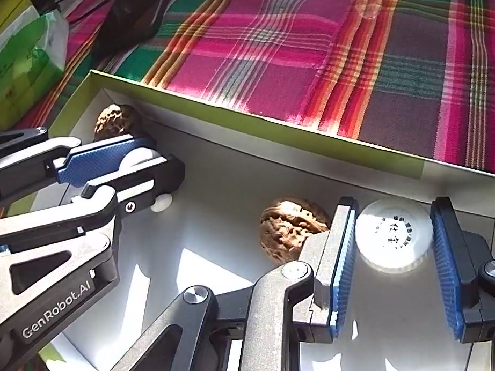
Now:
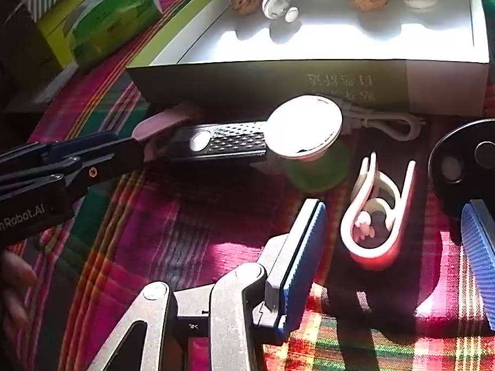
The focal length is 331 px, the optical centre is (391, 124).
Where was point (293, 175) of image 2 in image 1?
out of view
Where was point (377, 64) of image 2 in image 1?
out of view
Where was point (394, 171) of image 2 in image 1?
out of view
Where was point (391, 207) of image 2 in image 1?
out of view
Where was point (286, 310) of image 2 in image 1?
on the gripper
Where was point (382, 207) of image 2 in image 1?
out of view
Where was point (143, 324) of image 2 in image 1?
on the gripper
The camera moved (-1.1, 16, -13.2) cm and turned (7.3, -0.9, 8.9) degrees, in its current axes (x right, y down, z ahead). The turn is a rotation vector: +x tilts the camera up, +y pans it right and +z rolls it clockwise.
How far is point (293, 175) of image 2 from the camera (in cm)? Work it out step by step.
In image 1: out of view, so can't triangulate
Depth ~ 14.7 cm
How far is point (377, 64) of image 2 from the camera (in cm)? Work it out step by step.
In image 1: out of view, so can't triangulate
Depth ~ 15.0 cm
